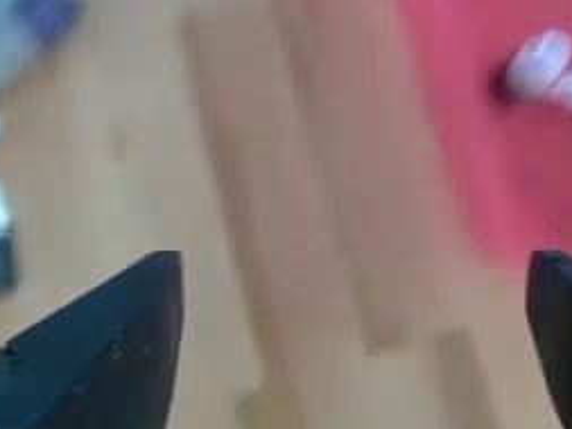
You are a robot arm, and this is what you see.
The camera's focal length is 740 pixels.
Depth-wise, which is further back, the surface at (568,326) or the surface at (193,211)? the surface at (193,211)
What's the camera's distance to the surface at (272,425), in cm? about 29.3 centimetres
In this picture, how far from the camera is the surface at (392,10), in cm? about 31.4 centimetres
What depth would a depth sensor at the camera report for the surface at (315,116), in cm? about 30.6 centimetres
What distance is the surface at (383,204) from the camera at, in cm? about 30.6 centimetres
